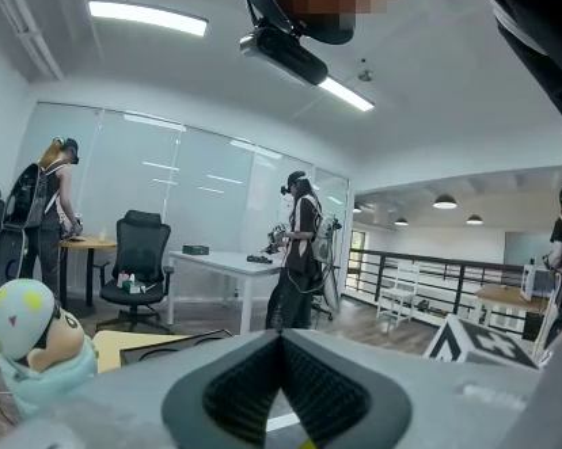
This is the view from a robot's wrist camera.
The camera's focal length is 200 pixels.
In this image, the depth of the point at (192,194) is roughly 239 cm.
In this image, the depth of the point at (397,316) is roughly 252 cm.
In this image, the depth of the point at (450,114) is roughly 222 cm.
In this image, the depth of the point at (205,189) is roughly 247 cm.
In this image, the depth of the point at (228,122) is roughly 261 cm.
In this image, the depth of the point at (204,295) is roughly 247 cm.
